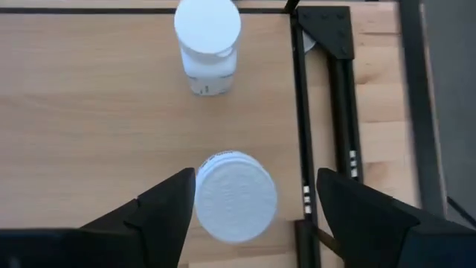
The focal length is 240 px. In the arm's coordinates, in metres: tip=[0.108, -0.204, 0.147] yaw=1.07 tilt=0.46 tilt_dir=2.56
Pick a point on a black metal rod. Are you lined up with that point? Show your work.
Black metal rod: pixel (302, 127)
Spot straight below the gripper: (254, 173)
Offset right in the picture ≈ 0.056 m
Offset up in the picture ≈ 0.039 m
Picture right, in the arm's axes = (cos(yaw), sin(yaw)) = (cos(1.07), sin(1.07)) = (0.480, 0.877)
Picture up, in the arm's axes = (-sin(yaw), cos(yaw)) = (-0.877, 0.480)
Move = offset right * picture right + offset up * picture up = 0.056 * (0.480, 0.877) + 0.039 * (-0.877, 0.480) = (-0.007, 0.068) m
New position = tip + move = (0.108, -0.204) + (-0.007, 0.068) = (0.101, -0.136) m
Length of the move = sqrt((-0.007)^2 + 0.068^2) = 0.068 m
Lined up (within 0.02 m)? 0.068 >= 0.02, so no
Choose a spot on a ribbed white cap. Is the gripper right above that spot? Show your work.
Ribbed white cap: pixel (234, 195)
Spot straight below the gripper: (254, 173)
Offset right in the picture ≈ -0.011 m
Offset up in the picture ≈ -0.011 m
Picture right, in the arm's axes = (cos(yaw), sin(yaw)) = (cos(1.07), sin(1.07)) = (0.480, 0.877)
Picture up, in the arm's axes = (-sin(yaw), cos(yaw)) = (-0.877, 0.480)
Move = offset right * picture right + offset up * picture up = -0.011 * (0.480, 0.877) + (-0.011) * (-0.877, 0.480) = (0.004, -0.015) m
New position = tip + move = (0.108, -0.204) + (0.004, -0.015) = (0.112, -0.219) m
Length of the move = sqrt(0.004^2 + (-0.015)^2) = 0.016 m
Lined up (within 0.02 m)? 0.016 < 0.02, so yes
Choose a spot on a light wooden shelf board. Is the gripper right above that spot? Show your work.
Light wooden shelf board: pixel (88, 112)
Spot straight below the gripper: (254, 173)
Offset right in the picture ≈ -0.137 m
Offset up in the picture ≈ 0.049 m
Picture right, in the arm's axes = (cos(yaw), sin(yaw)) = (cos(1.07), sin(1.07)) = (0.480, 0.877)
Picture up, in the arm's axes = (-sin(yaw), cos(yaw)) = (-0.877, 0.480)
Move = offset right * picture right + offset up * picture up = -0.137 * (0.480, 0.877) + 0.049 * (-0.877, 0.480) = (-0.109, -0.097) m
New position = tip + move = (0.108, -0.204) + (-0.109, -0.097) = (-0.001, -0.301) m
Length of the move = sqrt((-0.109)^2 + (-0.097)^2) = 0.146 m
Lined up (within 0.02 m)? 0.146 >= 0.02, so no
